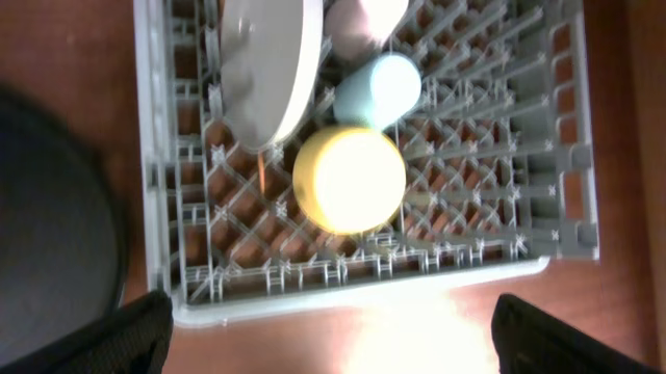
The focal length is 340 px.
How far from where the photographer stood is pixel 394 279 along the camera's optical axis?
0.41 meters

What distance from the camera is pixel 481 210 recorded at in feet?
1.51

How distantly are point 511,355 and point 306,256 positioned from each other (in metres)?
0.33

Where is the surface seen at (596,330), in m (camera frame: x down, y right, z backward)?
(0.218, 0.400, -0.501)

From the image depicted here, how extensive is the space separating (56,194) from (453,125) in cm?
47.4

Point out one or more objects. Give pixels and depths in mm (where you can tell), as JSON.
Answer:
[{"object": "rack", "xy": [520, 208], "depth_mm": 476}, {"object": "light blue cup", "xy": [377, 90], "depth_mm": 328}, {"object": "yellow saucer", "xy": [349, 179], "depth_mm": 331}, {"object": "white plate", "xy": [264, 62]}, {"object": "pink cup", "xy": [358, 21], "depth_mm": 345}]

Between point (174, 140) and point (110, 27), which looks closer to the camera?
point (174, 140)

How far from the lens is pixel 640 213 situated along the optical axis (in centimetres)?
53.7

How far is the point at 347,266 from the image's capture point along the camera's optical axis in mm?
412

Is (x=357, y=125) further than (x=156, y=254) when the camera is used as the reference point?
Yes

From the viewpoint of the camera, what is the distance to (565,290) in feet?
1.61

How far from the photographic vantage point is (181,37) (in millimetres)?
372

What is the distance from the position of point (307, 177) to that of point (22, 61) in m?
0.32

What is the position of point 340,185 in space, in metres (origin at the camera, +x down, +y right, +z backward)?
(0.000, 0.010, -0.329)

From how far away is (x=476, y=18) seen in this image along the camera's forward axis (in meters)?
0.46

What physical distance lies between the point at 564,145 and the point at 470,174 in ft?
0.40

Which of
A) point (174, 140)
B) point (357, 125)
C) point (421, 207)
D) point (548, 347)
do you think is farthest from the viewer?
point (421, 207)

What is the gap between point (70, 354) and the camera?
0.06m
